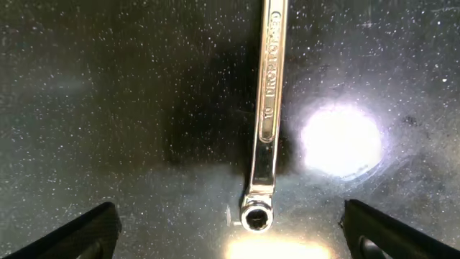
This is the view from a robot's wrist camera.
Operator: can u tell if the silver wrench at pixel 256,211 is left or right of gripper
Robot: Right.
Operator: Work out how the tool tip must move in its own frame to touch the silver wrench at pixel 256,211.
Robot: 0.6 in right, then 0.8 in down, then 0.9 in forward.
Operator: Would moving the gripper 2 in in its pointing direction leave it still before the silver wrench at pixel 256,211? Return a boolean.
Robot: False
